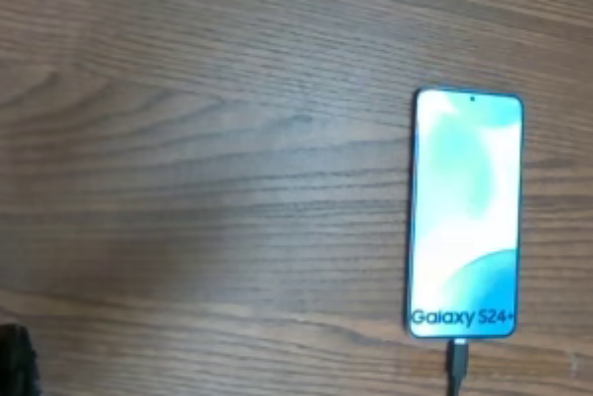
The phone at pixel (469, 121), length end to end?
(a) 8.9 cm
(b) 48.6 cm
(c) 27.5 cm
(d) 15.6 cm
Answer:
d
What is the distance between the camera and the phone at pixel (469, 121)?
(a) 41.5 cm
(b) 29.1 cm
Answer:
a
